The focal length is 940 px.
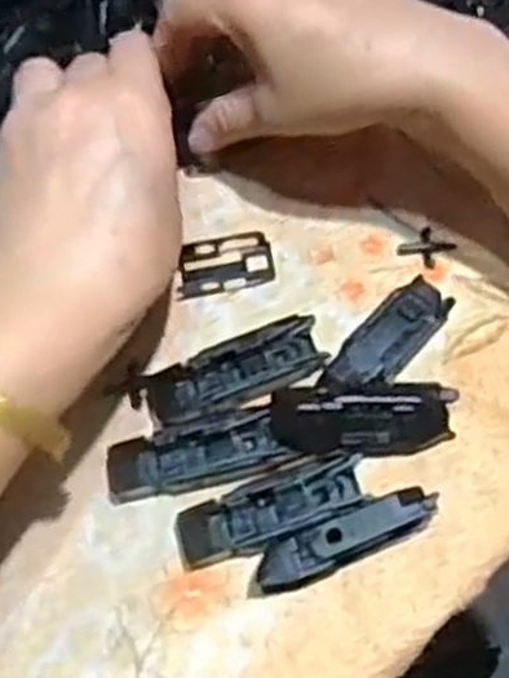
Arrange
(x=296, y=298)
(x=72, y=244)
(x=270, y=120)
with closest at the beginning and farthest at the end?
(x=72, y=244) < (x=270, y=120) < (x=296, y=298)

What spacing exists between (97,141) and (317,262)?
114 millimetres

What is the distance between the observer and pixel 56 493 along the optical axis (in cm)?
36.8

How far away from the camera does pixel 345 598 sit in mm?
341

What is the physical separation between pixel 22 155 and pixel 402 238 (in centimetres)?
15.6

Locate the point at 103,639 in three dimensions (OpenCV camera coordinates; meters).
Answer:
(-0.050, 0.101, 0.345)

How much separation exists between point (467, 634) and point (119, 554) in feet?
2.343

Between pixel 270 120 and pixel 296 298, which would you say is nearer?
pixel 270 120

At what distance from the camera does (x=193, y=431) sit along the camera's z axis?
355 mm

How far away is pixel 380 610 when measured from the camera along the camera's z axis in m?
0.338

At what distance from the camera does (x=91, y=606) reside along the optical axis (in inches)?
13.78

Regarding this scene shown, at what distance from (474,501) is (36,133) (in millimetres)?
203

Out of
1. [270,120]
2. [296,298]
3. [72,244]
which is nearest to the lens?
[72,244]

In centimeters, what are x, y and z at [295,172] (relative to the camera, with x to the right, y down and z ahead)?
(1.8, -7.4, 41.3)

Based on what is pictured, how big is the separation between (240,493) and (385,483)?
5.3 cm

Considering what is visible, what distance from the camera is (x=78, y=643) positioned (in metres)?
0.346

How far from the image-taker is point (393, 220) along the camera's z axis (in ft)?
1.299

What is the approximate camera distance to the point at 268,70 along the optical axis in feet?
1.110

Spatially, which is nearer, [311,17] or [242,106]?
[311,17]

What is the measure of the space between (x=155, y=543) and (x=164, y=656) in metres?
0.038

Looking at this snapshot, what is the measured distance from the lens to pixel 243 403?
0.364 meters

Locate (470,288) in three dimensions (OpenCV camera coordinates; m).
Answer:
(0.089, -0.021, 0.379)
